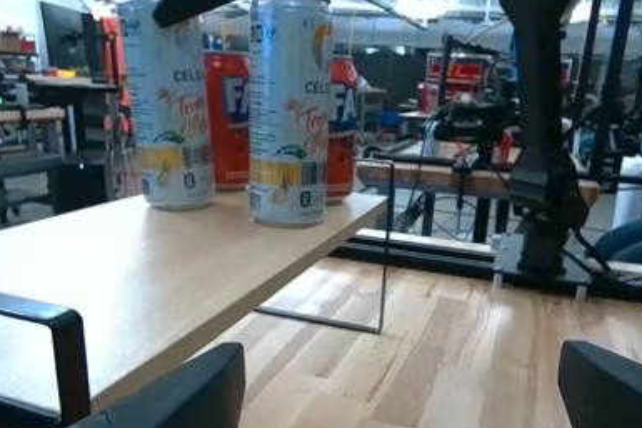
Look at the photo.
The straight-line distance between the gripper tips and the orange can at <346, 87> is 38 cm.
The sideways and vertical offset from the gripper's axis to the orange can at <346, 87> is 2 cm left and 5 cm up.
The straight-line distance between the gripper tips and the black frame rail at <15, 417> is 14 cm.
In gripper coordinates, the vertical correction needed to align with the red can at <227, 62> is 7 cm up.
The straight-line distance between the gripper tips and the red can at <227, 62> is 42 cm.
